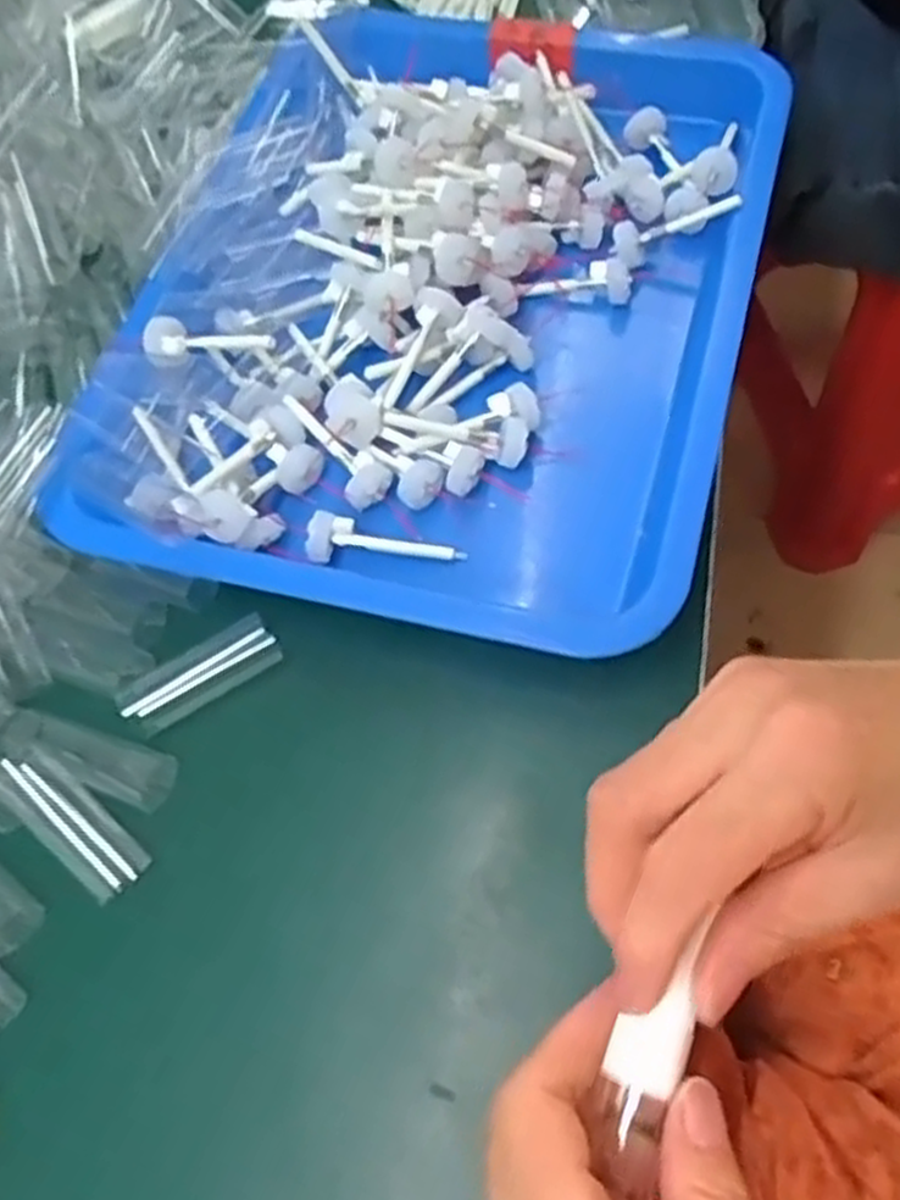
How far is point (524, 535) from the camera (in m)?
0.40
